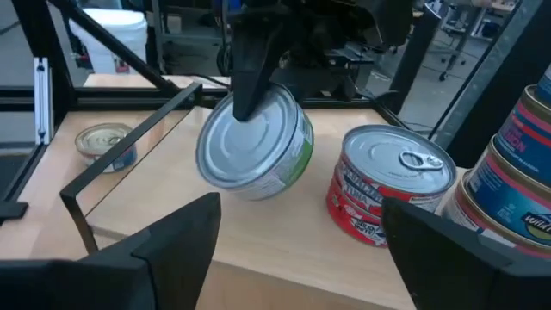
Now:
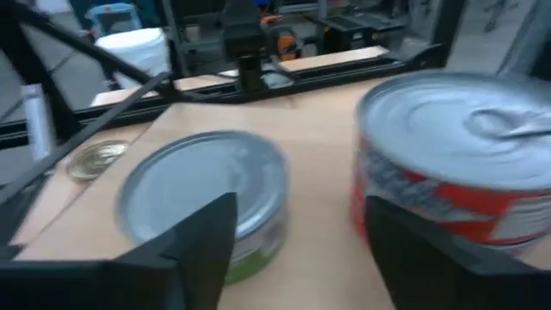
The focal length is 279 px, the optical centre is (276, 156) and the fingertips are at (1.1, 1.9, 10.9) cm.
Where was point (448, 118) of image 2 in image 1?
[391, 154]
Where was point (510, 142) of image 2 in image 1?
[416, 171]
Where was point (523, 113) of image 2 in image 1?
[426, 157]
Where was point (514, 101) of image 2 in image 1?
[425, 150]
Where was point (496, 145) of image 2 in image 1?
[410, 172]
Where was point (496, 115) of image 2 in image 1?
[414, 156]
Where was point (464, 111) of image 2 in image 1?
[399, 151]
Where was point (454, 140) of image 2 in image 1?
[391, 166]
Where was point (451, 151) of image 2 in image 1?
[389, 171]
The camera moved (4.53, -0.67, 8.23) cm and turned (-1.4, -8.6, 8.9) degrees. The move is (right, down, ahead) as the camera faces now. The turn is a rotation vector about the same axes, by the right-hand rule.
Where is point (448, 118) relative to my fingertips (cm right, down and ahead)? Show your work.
Same point in image 1: (391, 154)
Lens distortion: small
Corrected for the turn = (391, 154) rotated by (1.4, 8.6, -8.9) degrees = (441, 124)
Parallax in x = 441 − 448 = -7 px, too small to triangulate
Depth by eye ≈ 11.5 cm
Right of the camera = (x − centre x) × depth / focal length = (448 − 276) × 11.5 / 279 = 7.1 cm
Down from the camera = (y − centre y) × depth / focal length = (118 − 156) × 11.5 / 279 = -1.6 cm
From the fingertips = (right, down, depth) − fingertips = (7.1, -1.6, 11.5) − (1.1, 1.9, 10.9) = (6.0, -3.5, 0.6) cm
Between the fingers? no
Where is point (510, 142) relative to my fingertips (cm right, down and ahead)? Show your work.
Same point in image 1: (416, 171)
Lens distortion: small
Corrected for the turn = (416, 171) rotated by (1.4, 8.6, -8.9) degrees = (473, 138)
Parallax in x = 473 − 510 = -37 px
Pixels from centre = 473 − 276 = 197 px
Depth = (focal length × move right − pixels from centre × move ahead) / parallax = (279 × 4.53 − 197 × 8.23) / (-37) = (1263.87 − 1621.31) / (-37) = -357.44 / (-37) = 9.7 cm
Right of the camera = (x − centre x) × depth / focal length = (510 − 276) × 9.7 / 279 = 8.1 cm
Down from the camera = (y − centre y) × depth / focal length = (142 − 156) × 9.7 / 279 = -0.5 cm
From the fingertips = (right, down, depth) − fingertips = (8.1, -0.5, 9.7) − (1.1, 1.9, 10.9) = (7.0, -2.4, -1.2) cm
Between the fingers? no
